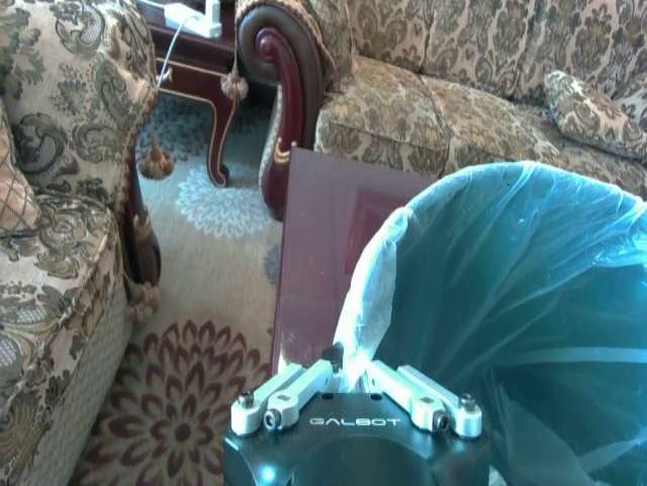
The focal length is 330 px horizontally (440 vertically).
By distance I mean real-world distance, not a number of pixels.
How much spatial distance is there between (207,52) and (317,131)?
1.516 feet

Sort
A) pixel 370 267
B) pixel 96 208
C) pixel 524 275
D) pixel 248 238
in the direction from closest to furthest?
pixel 370 267 → pixel 524 275 → pixel 96 208 → pixel 248 238

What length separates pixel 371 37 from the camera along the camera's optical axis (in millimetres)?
1626

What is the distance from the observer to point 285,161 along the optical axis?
4.207 ft

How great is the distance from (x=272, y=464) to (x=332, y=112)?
4.004 feet

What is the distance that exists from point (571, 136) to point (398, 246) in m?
1.779

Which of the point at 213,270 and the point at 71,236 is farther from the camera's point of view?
the point at 213,270

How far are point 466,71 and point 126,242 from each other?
5.488 ft

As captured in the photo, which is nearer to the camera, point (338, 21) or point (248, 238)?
point (338, 21)

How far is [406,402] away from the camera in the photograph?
0.421ft

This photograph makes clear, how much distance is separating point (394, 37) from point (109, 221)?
1442 mm

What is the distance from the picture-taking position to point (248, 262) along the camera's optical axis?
4.283 feet

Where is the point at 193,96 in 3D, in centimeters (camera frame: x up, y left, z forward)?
(44.8, 53.8, 128.8)

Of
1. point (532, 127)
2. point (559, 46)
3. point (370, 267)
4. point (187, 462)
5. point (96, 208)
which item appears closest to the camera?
point (370, 267)

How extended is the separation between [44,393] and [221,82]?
94.0 centimetres

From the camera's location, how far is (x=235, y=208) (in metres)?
1.454

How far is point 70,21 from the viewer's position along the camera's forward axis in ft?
2.240

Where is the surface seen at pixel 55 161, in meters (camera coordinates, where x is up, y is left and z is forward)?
(0.138, 0.587, 0.692)

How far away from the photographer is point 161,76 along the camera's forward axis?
1230 mm

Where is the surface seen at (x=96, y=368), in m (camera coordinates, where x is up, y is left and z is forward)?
(-0.224, 0.582, 0.809)

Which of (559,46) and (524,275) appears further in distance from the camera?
(559,46)

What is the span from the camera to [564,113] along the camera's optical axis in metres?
1.558

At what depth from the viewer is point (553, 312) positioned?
0.238 meters
